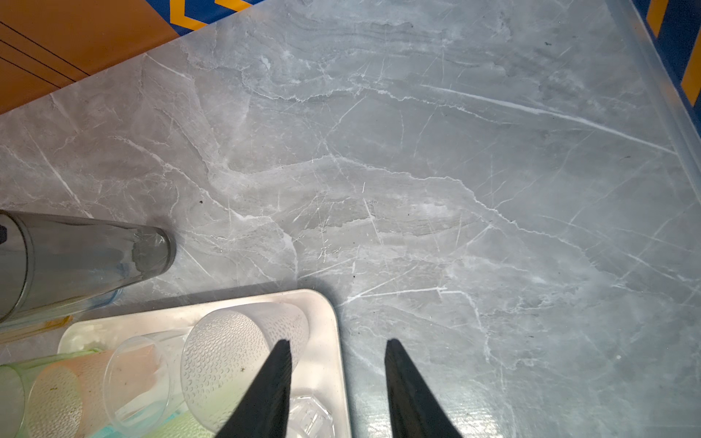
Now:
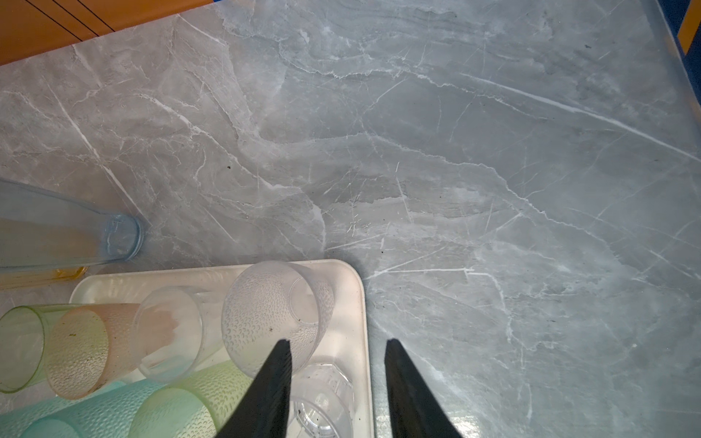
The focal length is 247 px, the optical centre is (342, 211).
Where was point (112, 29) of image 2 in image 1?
[86, 73]
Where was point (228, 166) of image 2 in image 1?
[200, 201]
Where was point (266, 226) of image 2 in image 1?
[240, 258]
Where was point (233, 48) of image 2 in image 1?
[198, 82]
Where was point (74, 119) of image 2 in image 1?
[55, 167]
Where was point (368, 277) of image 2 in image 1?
[342, 303]
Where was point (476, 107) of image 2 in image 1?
[438, 118]
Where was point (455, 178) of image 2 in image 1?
[421, 194]
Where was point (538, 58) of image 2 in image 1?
[498, 61]
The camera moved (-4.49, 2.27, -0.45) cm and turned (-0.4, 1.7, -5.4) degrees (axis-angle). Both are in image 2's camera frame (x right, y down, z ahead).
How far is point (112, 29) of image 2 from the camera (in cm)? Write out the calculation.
Same point in image 1: (86, 73)
Lens distortion: small, but non-square pixels can throw off triangulation
Estimated depth: about 44.3 cm
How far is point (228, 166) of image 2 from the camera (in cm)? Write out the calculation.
Same point in image 1: (200, 201)
Lens distortion: small
Without the rotation = (200, 201) rotated by (0.4, -1.7, 5.4) degrees = (192, 185)
Parallax in x = 192 - 228 = -36 px
Pixels from centre = 192 - 342 = -150 px
Depth = (focal length * move right - pixels from centre * move ahead) / parallax = (247 * (-4.49) - (-150) * (-0.45)) / (-36) = (-1109.03 - 67.5) / (-36) = -1176.53 / (-36) = 32.7 cm
